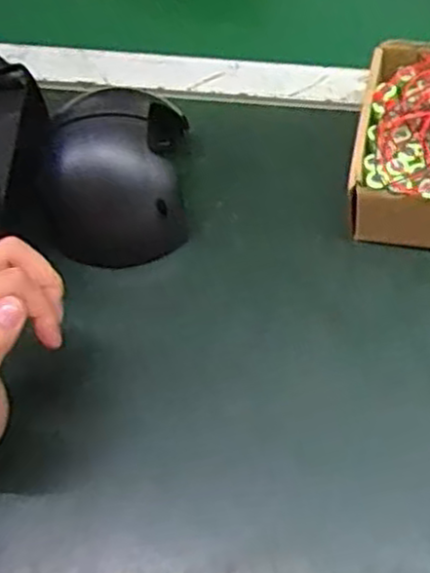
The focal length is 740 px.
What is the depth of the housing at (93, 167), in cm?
48.0
